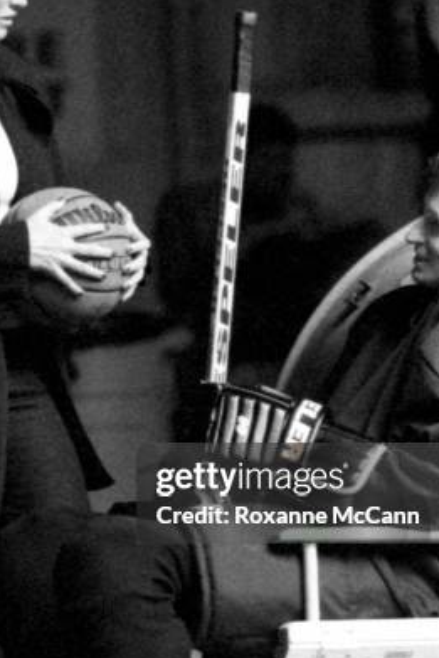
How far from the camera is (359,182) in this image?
921 cm

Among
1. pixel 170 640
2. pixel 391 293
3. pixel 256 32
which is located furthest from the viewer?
pixel 256 32

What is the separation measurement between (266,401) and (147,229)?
7.75ft

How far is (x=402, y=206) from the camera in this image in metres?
9.26

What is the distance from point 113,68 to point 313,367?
4.76 feet

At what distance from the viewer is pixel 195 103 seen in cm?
908

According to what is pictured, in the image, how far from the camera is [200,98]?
9085 millimetres

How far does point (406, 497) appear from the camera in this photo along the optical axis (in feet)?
21.2

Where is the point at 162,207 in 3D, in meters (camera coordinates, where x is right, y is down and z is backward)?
(-0.14, -0.30, -9.10)

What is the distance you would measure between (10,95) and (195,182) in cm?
186

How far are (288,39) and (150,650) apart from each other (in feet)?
11.0

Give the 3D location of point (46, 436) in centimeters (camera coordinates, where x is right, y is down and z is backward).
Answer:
(-33, 20, -699)

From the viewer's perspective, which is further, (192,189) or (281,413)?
(192,189)

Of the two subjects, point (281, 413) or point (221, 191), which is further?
point (221, 191)

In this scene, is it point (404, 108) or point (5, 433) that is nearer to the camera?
point (5, 433)

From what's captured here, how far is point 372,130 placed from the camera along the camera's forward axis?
9187mm

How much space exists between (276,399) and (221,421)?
6.4 inches

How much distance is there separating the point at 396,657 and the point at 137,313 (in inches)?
118

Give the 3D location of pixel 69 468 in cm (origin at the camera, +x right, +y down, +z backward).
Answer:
(-28, 26, -703)

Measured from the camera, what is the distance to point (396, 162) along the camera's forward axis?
363 inches

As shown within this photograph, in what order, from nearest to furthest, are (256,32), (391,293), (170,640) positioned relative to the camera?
(170,640) → (391,293) → (256,32)

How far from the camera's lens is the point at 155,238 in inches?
358

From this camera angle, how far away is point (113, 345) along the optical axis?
9211 mm
